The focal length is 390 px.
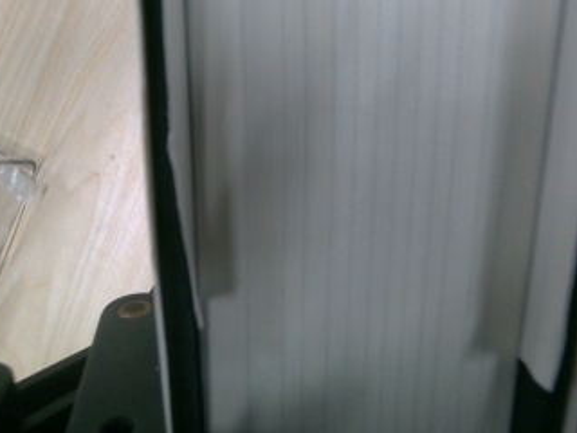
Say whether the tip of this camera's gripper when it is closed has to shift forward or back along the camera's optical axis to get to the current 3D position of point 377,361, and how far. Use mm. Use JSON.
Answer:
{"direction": "back", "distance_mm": 53}

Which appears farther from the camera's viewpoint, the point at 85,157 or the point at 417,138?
the point at 85,157

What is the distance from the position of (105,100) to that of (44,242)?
10.0 centimetres

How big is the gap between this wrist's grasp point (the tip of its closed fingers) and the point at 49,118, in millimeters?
202

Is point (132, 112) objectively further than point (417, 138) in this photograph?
Yes

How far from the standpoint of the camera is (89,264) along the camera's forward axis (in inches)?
9.73

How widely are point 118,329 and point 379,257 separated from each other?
49 millimetres

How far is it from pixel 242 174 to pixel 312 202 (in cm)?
1.1

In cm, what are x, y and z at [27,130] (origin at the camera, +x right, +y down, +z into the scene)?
(-16.0, -5.3, 23.1)

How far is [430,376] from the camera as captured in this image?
6.2 cm

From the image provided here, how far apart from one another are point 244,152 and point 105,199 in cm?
21.7

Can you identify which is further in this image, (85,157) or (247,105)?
(85,157)

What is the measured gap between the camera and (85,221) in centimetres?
24.3

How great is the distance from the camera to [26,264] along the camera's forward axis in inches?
9.64

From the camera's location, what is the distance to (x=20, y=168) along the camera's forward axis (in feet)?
0.768

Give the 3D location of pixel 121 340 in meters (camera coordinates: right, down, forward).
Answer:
(-0.030, 0.022, 0.068)

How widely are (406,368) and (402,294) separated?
0.012m

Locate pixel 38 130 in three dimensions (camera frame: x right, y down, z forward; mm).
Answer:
(-154, -53, 232)

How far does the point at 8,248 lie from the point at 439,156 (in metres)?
0.277

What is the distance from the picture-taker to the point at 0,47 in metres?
0.223

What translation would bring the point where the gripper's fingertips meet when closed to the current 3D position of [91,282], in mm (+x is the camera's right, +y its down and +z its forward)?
(-133, 36, 135)

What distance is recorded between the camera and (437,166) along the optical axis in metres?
0.056

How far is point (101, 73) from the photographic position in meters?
0.229

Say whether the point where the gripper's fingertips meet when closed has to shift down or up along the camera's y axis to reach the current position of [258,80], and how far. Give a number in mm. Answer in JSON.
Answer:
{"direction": "up", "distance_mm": 26}

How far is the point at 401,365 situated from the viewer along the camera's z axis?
0.200 ft
